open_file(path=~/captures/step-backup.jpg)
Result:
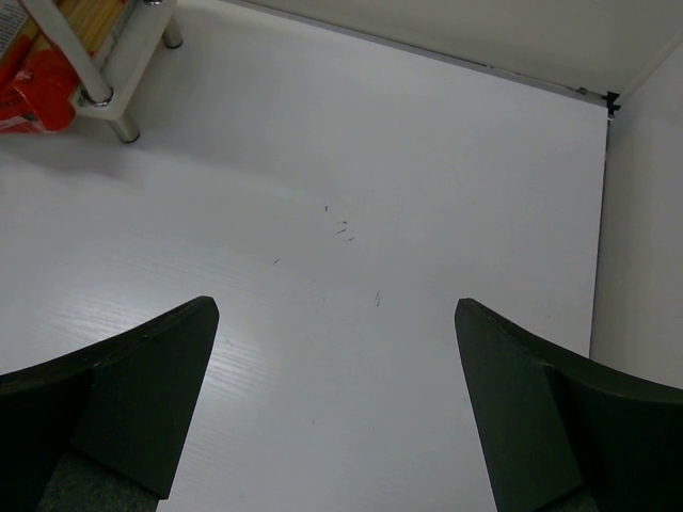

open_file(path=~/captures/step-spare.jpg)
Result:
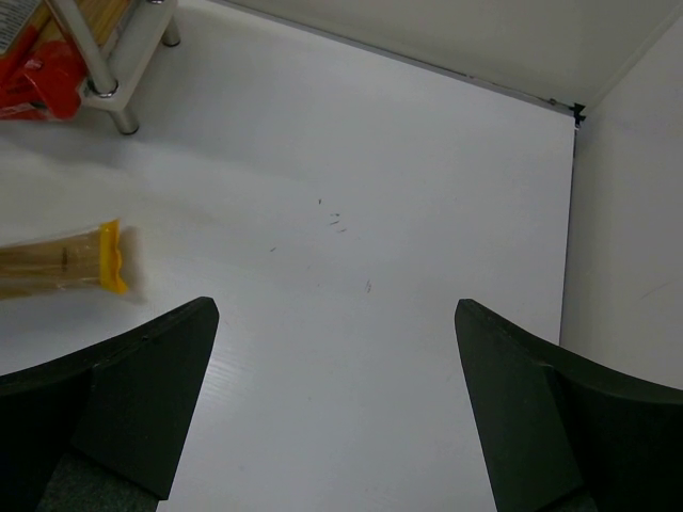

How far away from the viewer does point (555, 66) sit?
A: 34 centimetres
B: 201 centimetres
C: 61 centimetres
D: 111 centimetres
C: 61 centimetres
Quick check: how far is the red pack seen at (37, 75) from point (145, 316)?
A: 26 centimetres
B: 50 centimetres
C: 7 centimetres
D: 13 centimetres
A: 26 centimetres
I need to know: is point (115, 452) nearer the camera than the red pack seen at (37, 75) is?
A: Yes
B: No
A: Yes
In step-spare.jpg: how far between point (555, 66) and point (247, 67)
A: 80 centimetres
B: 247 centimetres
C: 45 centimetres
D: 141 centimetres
C: 45 centimetres
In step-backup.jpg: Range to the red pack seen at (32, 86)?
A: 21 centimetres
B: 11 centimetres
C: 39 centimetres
C: 39 centimetres
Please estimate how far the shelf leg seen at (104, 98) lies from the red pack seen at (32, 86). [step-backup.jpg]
6 centimetres.
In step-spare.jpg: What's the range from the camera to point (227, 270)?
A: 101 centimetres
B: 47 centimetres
B: 47 centimetres
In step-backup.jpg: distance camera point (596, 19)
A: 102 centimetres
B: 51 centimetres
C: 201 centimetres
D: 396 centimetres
B: 51 centimetres
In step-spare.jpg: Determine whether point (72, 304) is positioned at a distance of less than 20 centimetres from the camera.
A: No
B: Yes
A: No
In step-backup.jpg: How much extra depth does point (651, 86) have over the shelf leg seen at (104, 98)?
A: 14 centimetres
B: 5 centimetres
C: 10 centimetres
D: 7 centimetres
C: 10 centimetres
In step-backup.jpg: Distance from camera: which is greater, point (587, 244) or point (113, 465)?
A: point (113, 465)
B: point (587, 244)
B: point (587, 244)
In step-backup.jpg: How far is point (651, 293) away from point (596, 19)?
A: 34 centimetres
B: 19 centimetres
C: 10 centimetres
A: 34 centimetres
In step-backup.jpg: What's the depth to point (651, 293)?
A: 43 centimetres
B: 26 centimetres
A: 43 centimetres
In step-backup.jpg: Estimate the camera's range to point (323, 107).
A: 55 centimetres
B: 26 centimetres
A: 55 centimetres
